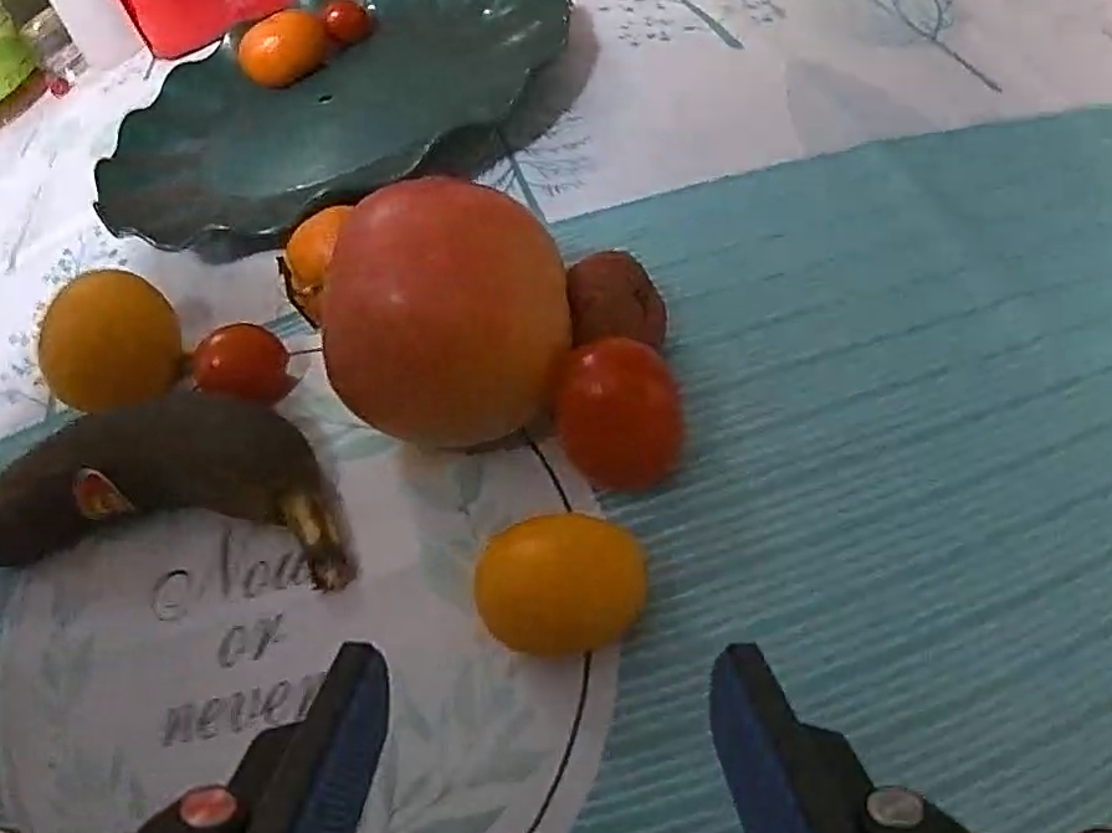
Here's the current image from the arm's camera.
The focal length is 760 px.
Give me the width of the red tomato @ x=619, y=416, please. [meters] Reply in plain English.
Width-wise, the red tomato @ x=619, y=416 comes in at 0.030m.

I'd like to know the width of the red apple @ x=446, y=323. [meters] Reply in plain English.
The red apple @ x=446, y=323 has a width of 0.060m.

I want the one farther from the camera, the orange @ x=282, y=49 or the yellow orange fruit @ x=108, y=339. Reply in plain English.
Of the orange @ x=282, y=49 and the yellow orange fruit @ x=108, y=339, the more remote from the camera is the orange.

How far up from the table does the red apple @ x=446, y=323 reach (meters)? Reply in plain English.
The red apple @ x=446, y=323 stands 0.062m high.

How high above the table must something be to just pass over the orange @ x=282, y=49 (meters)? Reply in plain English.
The top of the orange @ x=282, y=49 is 0.037m above the table.

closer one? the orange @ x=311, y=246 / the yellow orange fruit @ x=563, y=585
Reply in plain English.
Between the yellow orange fruit @ x=563, y=585 and the orange @ x=311, y=246, the nearer to the camera turns out to be the yellow orange fruit.

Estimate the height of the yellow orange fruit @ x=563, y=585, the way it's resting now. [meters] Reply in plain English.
The yellow orange fruit @ x=563, y=585 stands 0.028m high.

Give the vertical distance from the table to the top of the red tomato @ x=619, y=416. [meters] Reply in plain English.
Measured up from the table, the highest point of the red tomato @ x=619, y=416 is at 0.032m.

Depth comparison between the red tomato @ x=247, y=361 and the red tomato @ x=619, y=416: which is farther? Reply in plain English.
Of the red tomato @ x=247, y=361 and the red tomato @ x=619, y=416, the one farther from the camera is the red tomato @ x=247, y=361.

